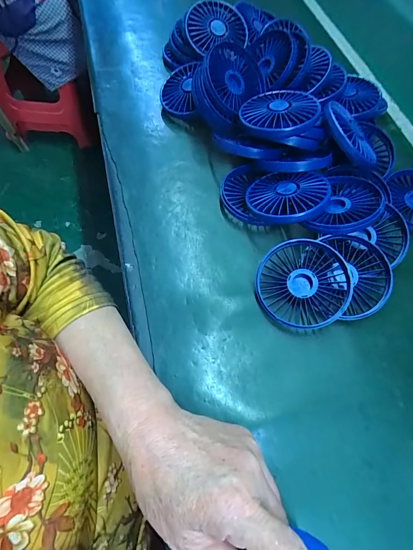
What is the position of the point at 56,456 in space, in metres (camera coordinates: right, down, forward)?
(-0.091, 0.110, 0.192)

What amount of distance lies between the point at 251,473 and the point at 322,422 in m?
0.120

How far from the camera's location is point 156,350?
0.290 m

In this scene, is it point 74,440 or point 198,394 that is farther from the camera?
point 198,394

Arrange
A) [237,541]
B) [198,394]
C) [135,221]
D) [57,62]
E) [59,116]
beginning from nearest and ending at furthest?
[237,541]
[198,394]
[135,221]
[57,62]
[59,116]

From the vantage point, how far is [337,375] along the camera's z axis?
0.284 meters

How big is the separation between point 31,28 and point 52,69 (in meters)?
0.134

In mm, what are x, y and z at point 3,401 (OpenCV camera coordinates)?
(-111, 69, 172)

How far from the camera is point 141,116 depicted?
1.414 ft

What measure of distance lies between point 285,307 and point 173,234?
0.143 m

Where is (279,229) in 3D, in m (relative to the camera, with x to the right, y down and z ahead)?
(0.082, -0.052, 0.356)

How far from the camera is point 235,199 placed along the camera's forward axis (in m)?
0.368

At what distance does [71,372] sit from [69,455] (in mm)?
55

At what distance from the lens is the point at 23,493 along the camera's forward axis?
6.78 inches

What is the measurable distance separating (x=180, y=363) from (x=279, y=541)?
151mm

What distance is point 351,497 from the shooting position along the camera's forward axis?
24.6 centimetres

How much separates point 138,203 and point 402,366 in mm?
321

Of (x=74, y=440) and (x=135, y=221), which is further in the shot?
(x=135, y=221)

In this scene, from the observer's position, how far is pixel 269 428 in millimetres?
265

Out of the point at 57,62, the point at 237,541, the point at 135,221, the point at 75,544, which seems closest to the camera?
the point at 237,541

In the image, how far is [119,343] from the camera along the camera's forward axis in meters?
0.246

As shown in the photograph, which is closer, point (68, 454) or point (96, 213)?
point (68, 454)

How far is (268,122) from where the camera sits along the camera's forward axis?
344mm
